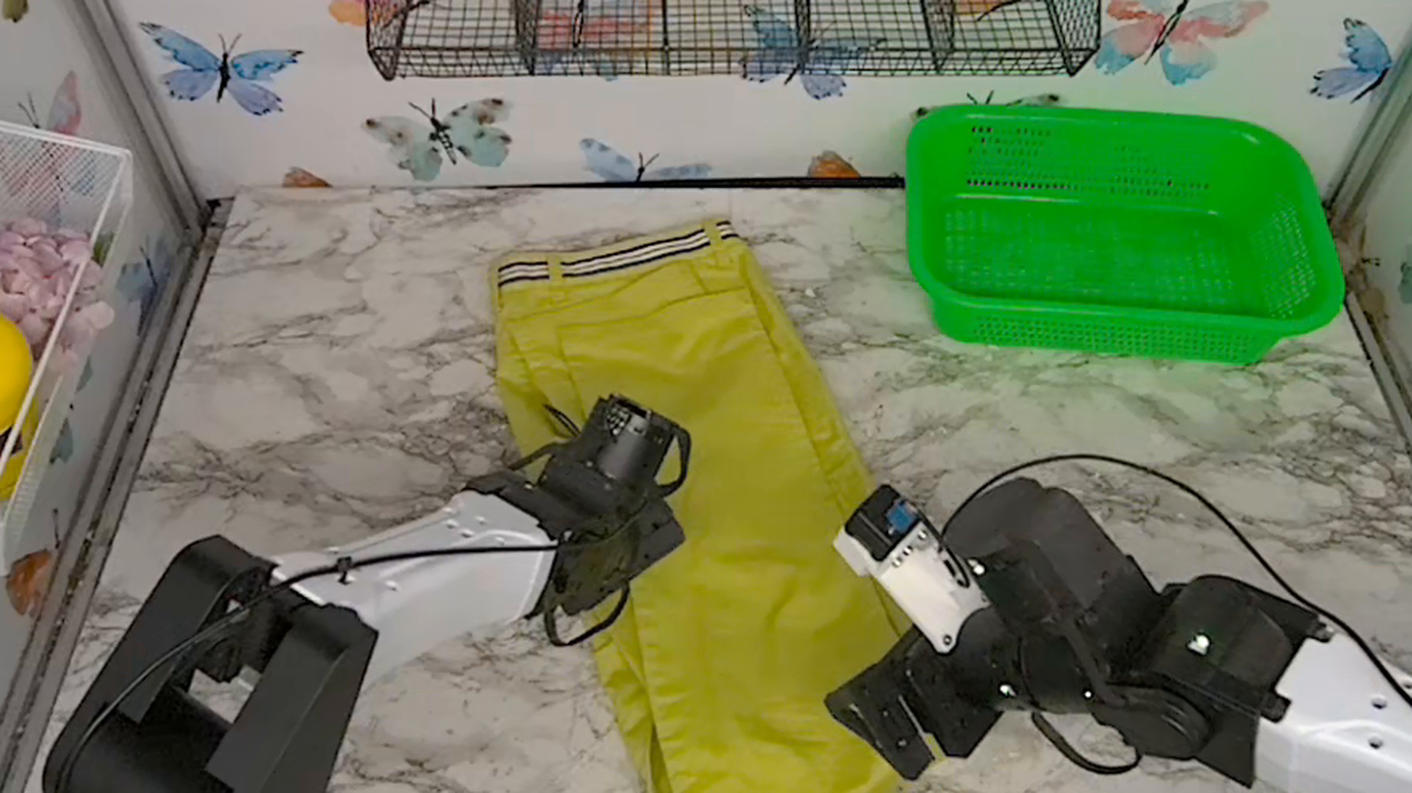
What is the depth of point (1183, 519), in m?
1.013
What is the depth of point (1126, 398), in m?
1.087
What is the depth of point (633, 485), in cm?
76.9
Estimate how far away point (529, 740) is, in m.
0.892
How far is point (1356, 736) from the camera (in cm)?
50.4
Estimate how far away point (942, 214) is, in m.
1.220
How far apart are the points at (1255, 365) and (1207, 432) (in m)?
0.099
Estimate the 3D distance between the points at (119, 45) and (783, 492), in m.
0.711
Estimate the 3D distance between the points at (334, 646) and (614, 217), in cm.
79.1
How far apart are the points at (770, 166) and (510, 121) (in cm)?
27.4
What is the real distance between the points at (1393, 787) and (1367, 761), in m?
0.013
